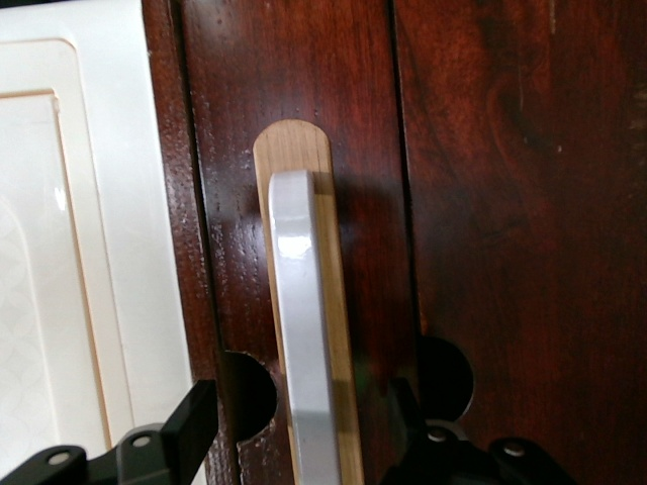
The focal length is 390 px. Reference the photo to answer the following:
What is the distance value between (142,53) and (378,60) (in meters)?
0.090

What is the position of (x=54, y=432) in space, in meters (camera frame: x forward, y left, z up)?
(0.171, 0.119, -0.081)

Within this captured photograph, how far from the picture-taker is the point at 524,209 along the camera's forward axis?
14.7cm

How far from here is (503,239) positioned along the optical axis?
5.87 inches

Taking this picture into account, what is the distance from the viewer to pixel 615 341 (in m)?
0.152

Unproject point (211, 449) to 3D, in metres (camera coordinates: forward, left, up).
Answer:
(0.167, 0.049, -0.086)

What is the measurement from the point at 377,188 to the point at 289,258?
4.9 centimetres

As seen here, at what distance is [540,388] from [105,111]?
0.204 meters

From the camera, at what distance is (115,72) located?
5.93 inches

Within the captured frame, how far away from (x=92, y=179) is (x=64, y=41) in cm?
5.3

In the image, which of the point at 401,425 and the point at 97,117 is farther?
the point at 97,117

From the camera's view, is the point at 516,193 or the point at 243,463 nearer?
the point at 516,193

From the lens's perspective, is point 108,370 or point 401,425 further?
point 108,370

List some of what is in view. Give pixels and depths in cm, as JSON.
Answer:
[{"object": "handle", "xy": [299, 303], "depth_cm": 12.4}]

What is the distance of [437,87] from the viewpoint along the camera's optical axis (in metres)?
0.143

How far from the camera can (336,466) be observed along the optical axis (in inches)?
5.15

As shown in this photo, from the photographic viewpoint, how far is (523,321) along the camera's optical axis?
0.500 ft

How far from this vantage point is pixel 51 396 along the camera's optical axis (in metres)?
0.169
